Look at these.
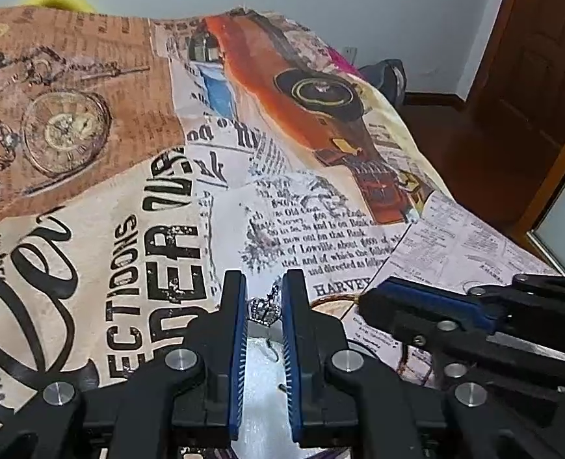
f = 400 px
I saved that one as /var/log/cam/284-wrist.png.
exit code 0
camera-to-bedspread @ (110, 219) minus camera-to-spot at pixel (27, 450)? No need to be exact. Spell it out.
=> Twenty-five centimetres
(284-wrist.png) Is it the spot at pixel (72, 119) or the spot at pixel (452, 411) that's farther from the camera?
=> The spot at pixel (72, 119)
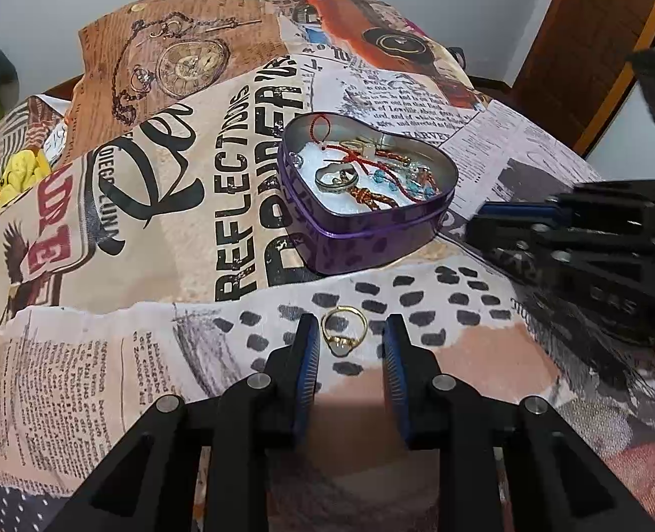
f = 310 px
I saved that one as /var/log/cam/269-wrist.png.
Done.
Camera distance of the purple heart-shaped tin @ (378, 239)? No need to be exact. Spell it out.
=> Thirteen centimetres
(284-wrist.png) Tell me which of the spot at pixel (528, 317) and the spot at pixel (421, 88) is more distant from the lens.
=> The spot at pixel (421, 88)
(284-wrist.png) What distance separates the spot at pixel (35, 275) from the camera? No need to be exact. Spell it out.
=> Twenty-five centimetres
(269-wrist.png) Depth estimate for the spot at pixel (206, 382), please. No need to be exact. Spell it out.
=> Ten centimetres
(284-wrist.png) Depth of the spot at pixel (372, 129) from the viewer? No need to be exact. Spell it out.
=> Sixty-three centimetres
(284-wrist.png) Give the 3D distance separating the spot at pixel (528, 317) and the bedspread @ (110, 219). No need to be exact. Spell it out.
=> Thirty centimetres
